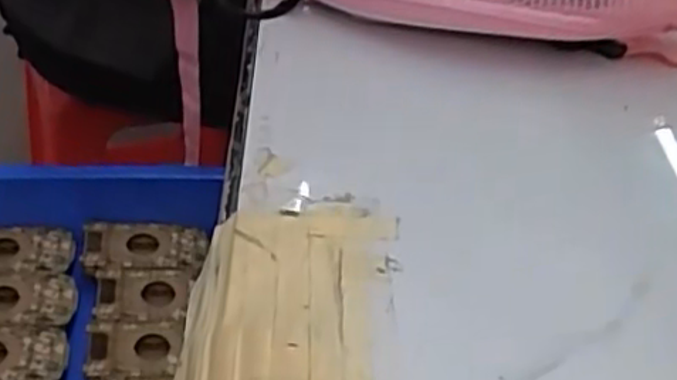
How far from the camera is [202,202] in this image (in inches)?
27.13

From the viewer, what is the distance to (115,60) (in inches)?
33.32

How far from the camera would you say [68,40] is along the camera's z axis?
2.817ft

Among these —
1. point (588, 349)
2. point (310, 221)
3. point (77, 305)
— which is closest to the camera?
point (588, 349)

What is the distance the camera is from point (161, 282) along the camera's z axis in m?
0.655

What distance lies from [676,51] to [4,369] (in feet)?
1.600

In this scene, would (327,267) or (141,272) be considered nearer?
(327,267)

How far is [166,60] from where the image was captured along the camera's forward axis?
0.810 metres

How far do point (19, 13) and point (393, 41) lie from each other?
0.501 metres

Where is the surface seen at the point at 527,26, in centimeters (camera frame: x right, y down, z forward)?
(11.0, -9.4, 50.9)

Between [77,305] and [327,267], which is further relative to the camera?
[77,305]

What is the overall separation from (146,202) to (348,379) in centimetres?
39.2

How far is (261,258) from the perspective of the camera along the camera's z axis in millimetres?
378

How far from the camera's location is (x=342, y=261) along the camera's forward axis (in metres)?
0.378

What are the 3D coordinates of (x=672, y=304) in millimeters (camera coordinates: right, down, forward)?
(148, 51, 378)

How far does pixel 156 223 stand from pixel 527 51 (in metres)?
0.330

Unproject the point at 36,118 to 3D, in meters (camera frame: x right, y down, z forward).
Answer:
(-0.403, -0.093, 1.152)

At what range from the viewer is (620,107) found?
50.8 centimetres

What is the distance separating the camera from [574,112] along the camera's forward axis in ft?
1.656

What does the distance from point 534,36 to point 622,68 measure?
0.068m

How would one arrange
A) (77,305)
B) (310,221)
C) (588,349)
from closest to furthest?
1. (588,349)
2. (310,221)
3. (77,305)

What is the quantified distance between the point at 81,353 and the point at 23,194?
0.151 metres
